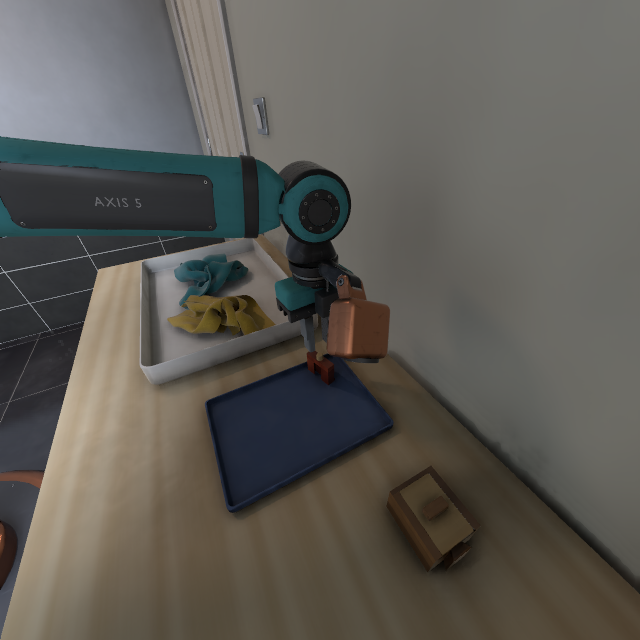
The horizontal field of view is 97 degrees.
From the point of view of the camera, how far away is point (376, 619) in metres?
0.28

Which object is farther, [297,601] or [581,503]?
[581,503]

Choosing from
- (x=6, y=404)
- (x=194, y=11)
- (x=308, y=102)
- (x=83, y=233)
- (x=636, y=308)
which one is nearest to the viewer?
(x=636, y=308)

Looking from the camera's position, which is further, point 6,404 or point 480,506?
point 6,404

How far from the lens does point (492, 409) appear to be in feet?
1.32

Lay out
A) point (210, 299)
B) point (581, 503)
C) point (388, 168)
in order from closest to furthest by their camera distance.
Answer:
point (581, 503), point (388, 168), point (210, 299)

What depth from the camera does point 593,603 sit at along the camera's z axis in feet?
0.93

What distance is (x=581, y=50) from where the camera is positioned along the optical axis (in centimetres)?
21.7

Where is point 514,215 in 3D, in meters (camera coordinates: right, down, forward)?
(0.203, -0.109, 0.296)

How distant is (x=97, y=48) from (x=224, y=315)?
1903mm

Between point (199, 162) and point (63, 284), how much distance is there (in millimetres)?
2350

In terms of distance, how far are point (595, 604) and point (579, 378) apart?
22.4 centimetres

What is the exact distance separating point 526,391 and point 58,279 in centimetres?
259.5

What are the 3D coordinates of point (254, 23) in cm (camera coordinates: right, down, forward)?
(-15.8, -71.4, 68.2)

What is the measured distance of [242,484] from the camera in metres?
0.39

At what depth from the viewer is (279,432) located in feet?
1.46

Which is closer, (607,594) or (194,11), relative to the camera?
(607,594)

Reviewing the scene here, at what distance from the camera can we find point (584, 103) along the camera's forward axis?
8.84 inches

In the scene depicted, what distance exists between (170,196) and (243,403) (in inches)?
13.45

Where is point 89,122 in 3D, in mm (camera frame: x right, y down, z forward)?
(-1318, -1130, 1621)

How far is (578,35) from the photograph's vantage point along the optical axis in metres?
0.22

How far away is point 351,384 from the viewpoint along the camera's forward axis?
1.685ft

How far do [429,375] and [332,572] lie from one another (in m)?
0.32
